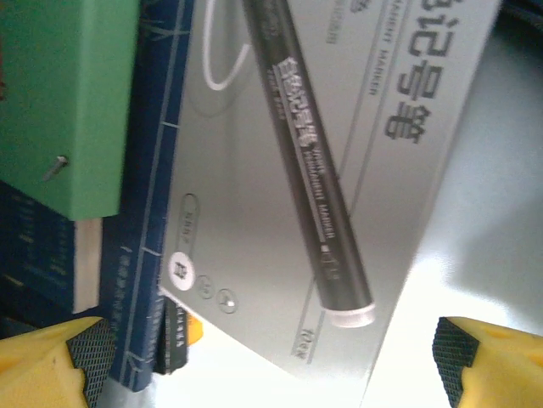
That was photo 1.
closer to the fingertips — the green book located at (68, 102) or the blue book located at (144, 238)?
blue book
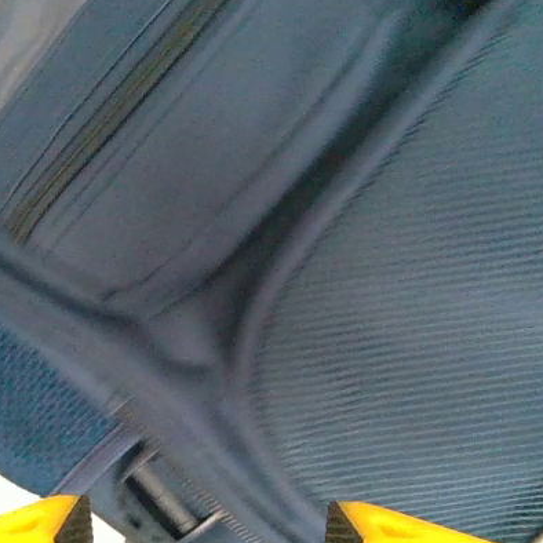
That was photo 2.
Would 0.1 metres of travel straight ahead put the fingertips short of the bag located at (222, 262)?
No.
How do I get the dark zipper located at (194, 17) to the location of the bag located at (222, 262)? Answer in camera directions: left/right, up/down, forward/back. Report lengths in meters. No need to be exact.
right: 0.01, down: 0.06, forward: 0.00
